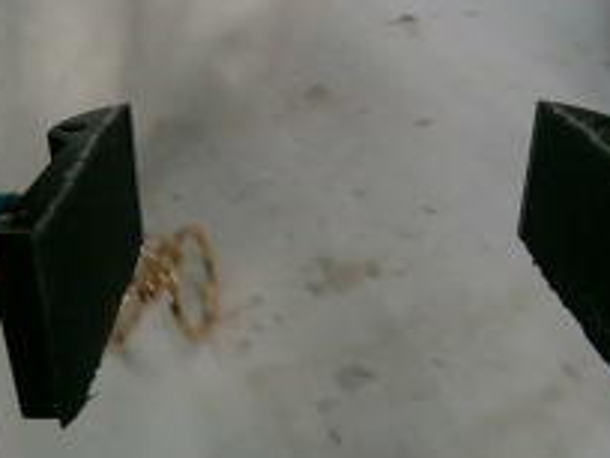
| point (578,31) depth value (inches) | 9.1 |
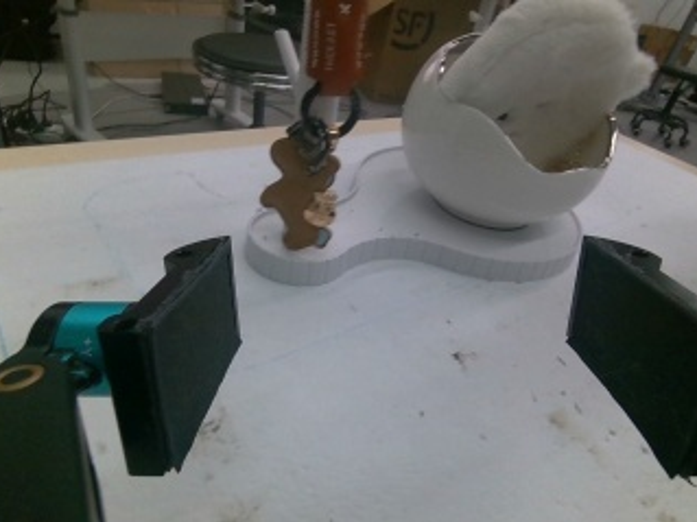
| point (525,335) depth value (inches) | 10.0 |
